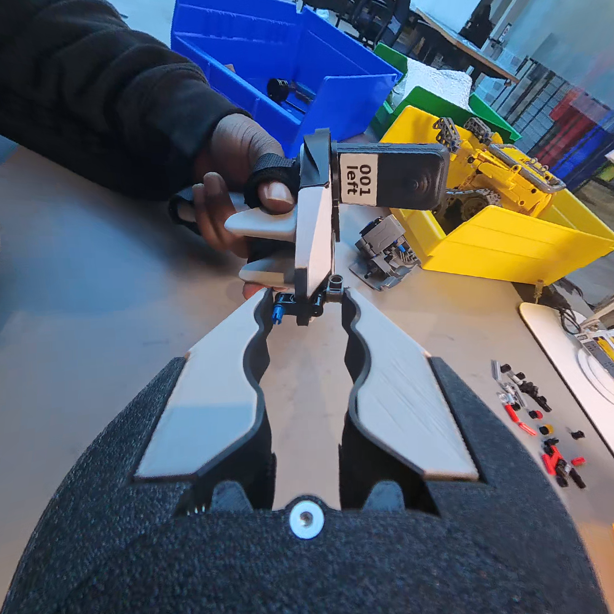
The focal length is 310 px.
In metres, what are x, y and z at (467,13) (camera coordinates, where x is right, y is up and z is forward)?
(1.590, 2.884, 3.159)

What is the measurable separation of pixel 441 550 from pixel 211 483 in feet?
0.14

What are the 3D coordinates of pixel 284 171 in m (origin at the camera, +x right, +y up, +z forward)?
(-0.013, 0.077, 0.182)

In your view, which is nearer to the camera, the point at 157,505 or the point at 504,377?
the point at 157,505

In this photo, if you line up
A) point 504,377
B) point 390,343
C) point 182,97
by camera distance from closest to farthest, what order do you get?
point 390,343 → point 182,97 → point 504,377

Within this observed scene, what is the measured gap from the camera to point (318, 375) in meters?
0.23

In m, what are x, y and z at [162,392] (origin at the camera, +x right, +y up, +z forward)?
(-0.038, -0.023, 0.080)

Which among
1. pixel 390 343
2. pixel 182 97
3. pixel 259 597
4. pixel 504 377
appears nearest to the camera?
pixel 259 597

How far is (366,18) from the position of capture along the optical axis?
3603 mm

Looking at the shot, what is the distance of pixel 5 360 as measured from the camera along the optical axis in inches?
6.49

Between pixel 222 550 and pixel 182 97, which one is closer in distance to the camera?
pixel 222 550

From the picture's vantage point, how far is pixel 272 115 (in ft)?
1.25

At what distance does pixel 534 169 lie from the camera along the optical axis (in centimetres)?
38.4

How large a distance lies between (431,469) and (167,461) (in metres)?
0.06

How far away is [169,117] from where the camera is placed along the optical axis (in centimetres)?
24.3

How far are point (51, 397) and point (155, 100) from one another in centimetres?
22.0

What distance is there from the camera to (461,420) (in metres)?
0.07

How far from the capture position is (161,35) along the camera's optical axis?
2227 millimetres

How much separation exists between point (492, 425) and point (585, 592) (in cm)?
3.1

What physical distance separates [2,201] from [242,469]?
10.91 inches

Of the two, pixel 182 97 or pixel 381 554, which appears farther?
pixel 182 97

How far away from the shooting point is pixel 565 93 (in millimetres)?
3949

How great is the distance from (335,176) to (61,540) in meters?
0.21
